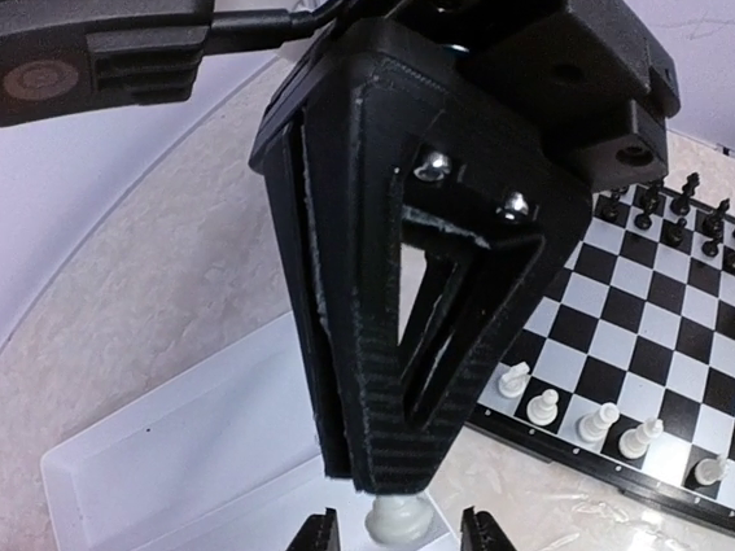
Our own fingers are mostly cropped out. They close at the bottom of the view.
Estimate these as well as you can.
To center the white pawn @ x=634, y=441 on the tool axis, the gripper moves 6.0 inches right and 4.0 inches down.
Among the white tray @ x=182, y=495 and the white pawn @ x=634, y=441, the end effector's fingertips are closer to the white pawn.
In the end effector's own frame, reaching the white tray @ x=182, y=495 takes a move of 6.1 inches left, 6.5 inches down and 5.5 inches forward.
